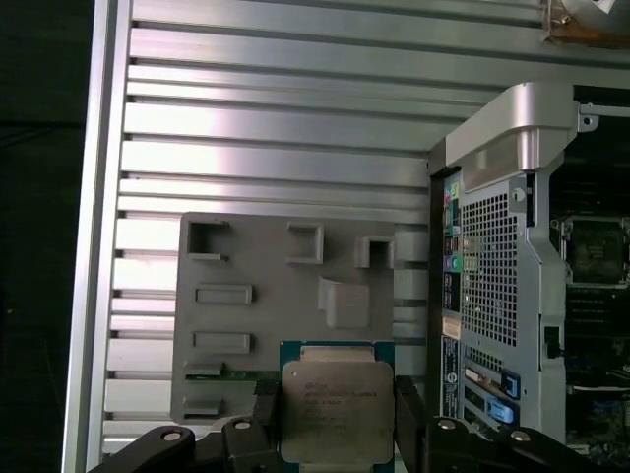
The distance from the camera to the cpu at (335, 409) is 147 millimeters.
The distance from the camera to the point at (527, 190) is 266 millimeters.
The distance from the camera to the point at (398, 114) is 422 millimeters.
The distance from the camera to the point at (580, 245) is 405 millimeters.
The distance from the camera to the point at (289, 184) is 409 millimeters.
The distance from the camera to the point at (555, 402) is 241 millimeters.
